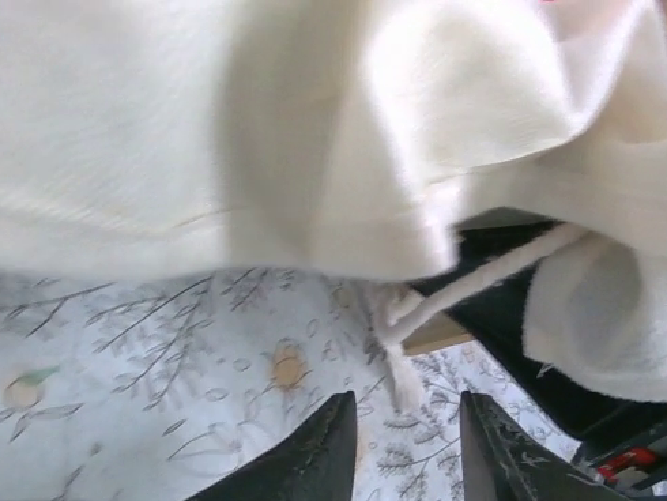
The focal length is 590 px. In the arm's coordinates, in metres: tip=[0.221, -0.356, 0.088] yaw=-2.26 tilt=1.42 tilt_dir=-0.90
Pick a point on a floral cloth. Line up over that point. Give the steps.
Floral cloth: pixel (46, 391)
Spot straight below the gripper: (223, 450)
Error right in the picture: about -0.056 m
Error up in the picture: about 0.004 m
Picture right, in the arm's axes = (cos(yaw), sin(yaw)) = (cos(-2.26), sin(-2.26)) = (-0.636, -0.772)
Picture up, in the arm's axes = (-sin(yaw), cos(yaw)) = (0.772, -0.636)
Move = error right * picture right + error up * picture up = -0.056 * (-0.636, -0.772) + 0.004 * (0.772, -0.636) = (0.039, 0.041) m
Goal = tip + move = (0.221, -0.356) + (0.039, 0.041) = (0.260, -0.315) m
Length of the move = sqrt(0.039^2 + 0.041^2) = 0.057 m
Lined up already (within 0.02 m)? 0.057 >= 0.02, so no
